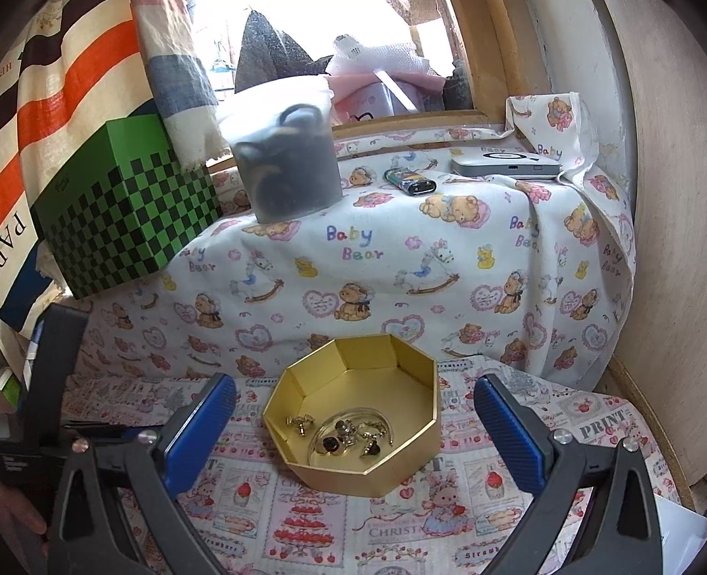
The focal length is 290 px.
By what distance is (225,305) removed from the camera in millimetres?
227

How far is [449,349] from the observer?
24.3 centimetres

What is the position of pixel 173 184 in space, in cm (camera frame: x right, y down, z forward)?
(-16.4, -9.5, 20.8)

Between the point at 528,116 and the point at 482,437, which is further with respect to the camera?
the point at 528,116

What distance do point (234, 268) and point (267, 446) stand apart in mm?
145

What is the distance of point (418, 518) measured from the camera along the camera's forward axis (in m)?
0.122

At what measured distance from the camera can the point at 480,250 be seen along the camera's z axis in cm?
18.7

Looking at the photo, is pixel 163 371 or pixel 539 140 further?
pixel 163 371

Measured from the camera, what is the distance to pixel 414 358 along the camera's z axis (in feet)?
0.672

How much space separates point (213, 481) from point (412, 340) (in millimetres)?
207

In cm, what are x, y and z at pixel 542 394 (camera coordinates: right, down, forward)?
(16.5, 9.3, 19.5)

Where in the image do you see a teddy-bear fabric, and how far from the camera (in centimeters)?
(405, 269), 19.6 centimeters

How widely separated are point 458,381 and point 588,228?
0.563 feet

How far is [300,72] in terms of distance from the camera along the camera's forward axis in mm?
512

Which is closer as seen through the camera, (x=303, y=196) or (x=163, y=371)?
(x=303, y=196)

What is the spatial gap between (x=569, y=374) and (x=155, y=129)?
1.620 ft

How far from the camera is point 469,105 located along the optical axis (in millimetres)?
287

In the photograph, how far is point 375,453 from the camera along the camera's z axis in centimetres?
17.0
